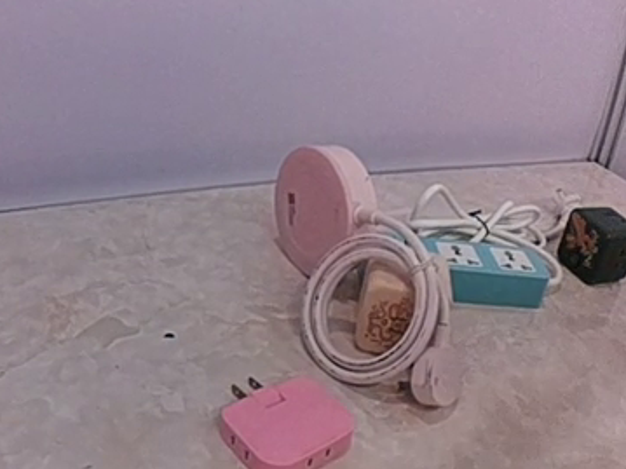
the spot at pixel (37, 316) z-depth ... 39.0 cm
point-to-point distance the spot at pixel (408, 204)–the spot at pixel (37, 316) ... 38.9 cm
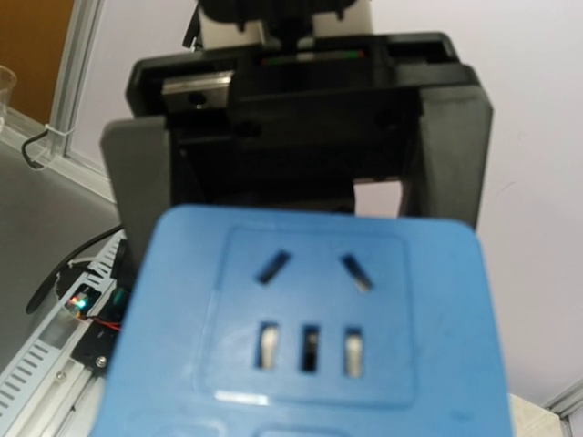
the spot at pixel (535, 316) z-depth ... 70.8 cm
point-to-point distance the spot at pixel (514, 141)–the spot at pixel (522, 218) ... 12.2 cm
